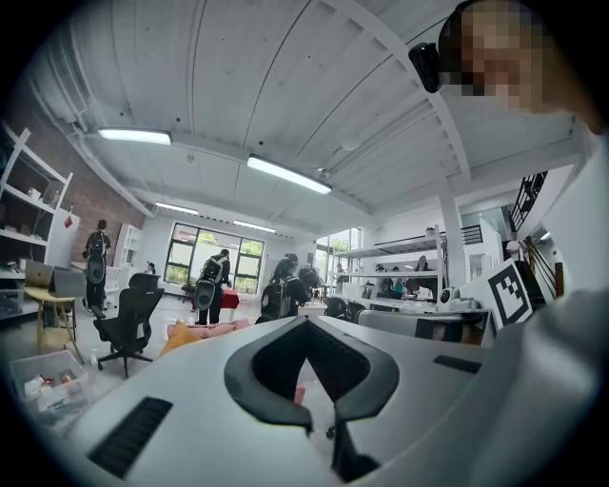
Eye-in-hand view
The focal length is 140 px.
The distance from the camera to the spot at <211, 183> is 2.56 m.
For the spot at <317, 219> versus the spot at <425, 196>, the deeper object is the spot at <317, 219>.
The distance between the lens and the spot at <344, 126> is 1.32 m.
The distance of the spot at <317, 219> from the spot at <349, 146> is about 2.72 m.
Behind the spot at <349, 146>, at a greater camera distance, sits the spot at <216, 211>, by 2.80 m.
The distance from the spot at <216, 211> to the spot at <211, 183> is 1.75 m.
